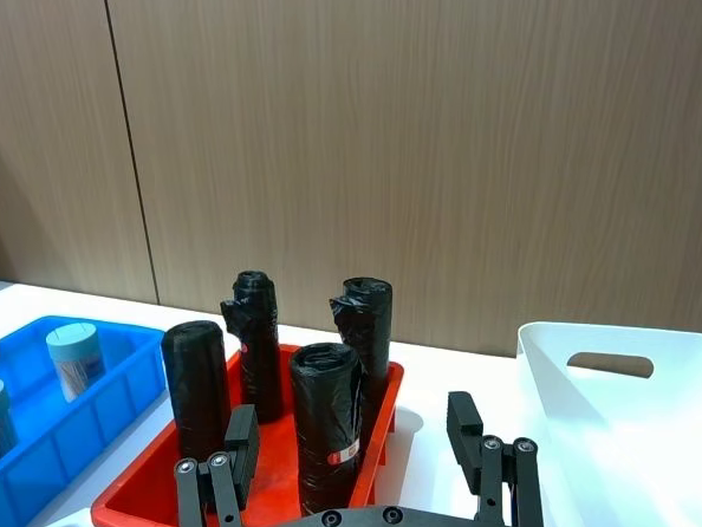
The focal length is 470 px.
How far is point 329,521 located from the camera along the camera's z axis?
10.6 cm

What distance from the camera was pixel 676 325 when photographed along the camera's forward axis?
52.6 centimetres

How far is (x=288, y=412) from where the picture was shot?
1.625ft

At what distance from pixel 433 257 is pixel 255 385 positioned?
0.880 feet

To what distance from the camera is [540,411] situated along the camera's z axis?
328 mm

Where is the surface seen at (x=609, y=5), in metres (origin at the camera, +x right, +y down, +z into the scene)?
(0.245, -0.246, 0.445)

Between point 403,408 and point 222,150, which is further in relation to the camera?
point 222,150

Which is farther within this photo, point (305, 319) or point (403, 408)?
point (305, 319)

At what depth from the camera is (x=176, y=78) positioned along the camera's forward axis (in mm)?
610

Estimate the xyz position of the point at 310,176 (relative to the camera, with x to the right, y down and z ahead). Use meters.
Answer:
(-0.053, -0.112, 0.601)

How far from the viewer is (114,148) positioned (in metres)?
0.674

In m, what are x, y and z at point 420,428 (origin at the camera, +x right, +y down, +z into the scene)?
(0.072, 0.172, 0.484)

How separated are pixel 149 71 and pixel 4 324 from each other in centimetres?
44.5

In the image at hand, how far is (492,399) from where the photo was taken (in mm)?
524

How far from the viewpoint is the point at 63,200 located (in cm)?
73.5

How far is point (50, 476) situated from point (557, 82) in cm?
60.2

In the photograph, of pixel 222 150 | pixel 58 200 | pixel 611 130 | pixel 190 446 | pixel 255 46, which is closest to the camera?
pixel 190 446

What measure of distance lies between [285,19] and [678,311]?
55.8 centimetres

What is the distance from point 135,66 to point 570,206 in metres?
0.580

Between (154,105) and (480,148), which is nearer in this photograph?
(480,148)

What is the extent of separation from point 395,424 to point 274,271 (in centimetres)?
28.7

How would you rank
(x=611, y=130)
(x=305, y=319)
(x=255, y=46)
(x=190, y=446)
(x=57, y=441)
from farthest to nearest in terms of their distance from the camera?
(x=305, y=319) > (x=255, y=46) > (x=611, y=130) > (x=57, y=441) > (x=190, y=446)

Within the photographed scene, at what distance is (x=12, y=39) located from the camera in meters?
0.657
